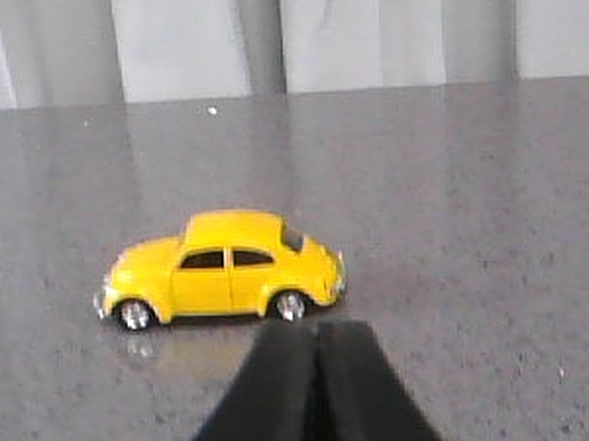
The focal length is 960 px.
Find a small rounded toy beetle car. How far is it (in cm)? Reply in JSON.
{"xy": [238, 259], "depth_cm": 42.3}
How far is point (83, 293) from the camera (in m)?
0.468
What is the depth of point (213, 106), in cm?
74.7
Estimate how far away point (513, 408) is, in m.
0.357
